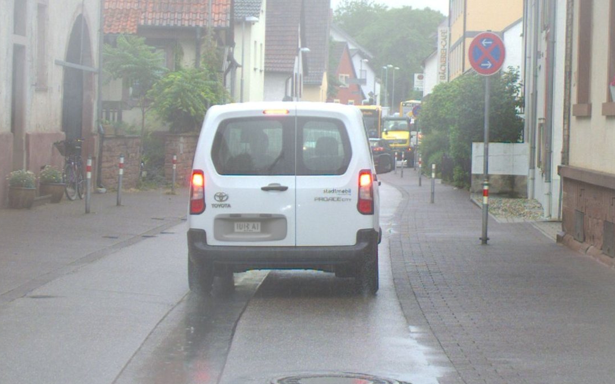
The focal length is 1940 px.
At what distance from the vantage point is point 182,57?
172ft

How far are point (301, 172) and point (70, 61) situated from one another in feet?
64.5

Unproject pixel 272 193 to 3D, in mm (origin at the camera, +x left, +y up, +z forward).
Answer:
(310, -15, 17273)

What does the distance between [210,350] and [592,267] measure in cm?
619

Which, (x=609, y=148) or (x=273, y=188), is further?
(x=609, y=148)

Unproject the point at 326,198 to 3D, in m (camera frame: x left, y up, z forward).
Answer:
(-0.17, -0.06, 17.24)

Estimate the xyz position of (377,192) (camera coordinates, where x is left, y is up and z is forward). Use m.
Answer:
(-0.62, 0.00, 17.29)

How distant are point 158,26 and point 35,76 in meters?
18.3

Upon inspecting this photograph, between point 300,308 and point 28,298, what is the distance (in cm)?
238

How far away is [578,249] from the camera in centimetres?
2523

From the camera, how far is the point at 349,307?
17.2 meters

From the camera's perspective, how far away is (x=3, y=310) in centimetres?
1538

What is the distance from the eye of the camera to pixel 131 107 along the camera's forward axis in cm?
5089

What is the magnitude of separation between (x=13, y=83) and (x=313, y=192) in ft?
48.8

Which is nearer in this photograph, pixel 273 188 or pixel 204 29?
pixel 273 188

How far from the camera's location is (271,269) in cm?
1809

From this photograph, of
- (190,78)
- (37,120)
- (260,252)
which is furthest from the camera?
(190,78)

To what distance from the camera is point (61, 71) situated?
1409 inches

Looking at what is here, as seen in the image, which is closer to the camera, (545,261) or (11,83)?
(545,261)

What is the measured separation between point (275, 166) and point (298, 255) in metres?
0.82

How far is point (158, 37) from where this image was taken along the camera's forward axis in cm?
4552

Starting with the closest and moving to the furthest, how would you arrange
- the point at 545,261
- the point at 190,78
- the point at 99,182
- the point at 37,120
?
1. the point at 545,261
2. the point at 37,120
3. the point at 99,182
4. the point at 190,78

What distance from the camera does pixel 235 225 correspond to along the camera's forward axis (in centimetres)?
1718
